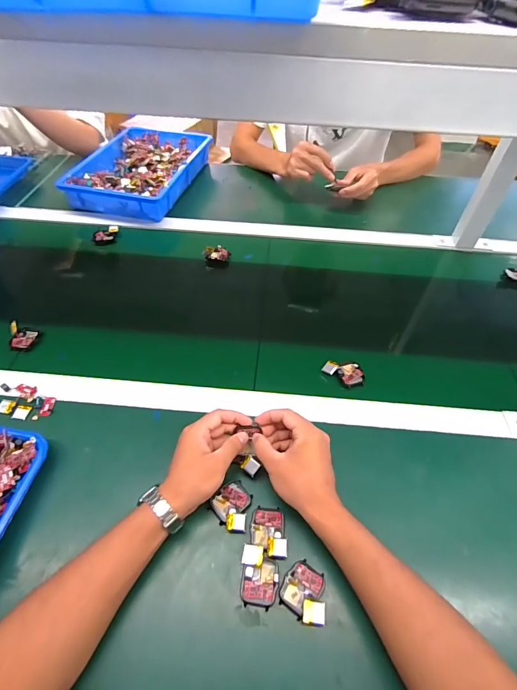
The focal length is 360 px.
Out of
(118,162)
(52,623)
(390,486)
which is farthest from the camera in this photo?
(118,162)

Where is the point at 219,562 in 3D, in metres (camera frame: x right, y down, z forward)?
(-0.043, 0.240, 0.398)

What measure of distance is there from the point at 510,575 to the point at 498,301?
1.759ft

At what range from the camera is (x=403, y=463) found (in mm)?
481

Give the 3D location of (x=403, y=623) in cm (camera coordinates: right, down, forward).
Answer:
(12.9, 24.8, 32.1)

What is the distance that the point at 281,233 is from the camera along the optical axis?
0.84m

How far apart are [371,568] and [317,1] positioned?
1.424ft

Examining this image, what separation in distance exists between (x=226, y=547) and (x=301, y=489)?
0.11m

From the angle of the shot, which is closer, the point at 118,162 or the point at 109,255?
the point at 118,162

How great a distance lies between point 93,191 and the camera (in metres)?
0.78

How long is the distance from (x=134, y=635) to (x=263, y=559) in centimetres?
14.3

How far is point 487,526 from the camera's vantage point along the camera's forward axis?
0.43 meters

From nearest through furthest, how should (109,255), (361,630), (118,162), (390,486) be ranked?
(361,630) → (390,486) → (118,162) → (109,255)

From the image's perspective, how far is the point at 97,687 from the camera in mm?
327

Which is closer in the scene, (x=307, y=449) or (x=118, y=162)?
(x=307, y=449)

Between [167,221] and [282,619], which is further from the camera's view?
[167,221]

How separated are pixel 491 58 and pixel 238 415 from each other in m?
0.39

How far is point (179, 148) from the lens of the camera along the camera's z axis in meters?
0.96

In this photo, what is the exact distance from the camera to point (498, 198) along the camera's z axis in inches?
26.26

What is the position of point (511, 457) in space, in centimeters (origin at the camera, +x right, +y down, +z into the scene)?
(33.7, 14.9, 48.0)

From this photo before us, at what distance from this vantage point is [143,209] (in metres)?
0.76

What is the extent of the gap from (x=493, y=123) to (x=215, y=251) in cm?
52.5

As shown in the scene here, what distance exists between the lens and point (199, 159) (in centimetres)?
90.4
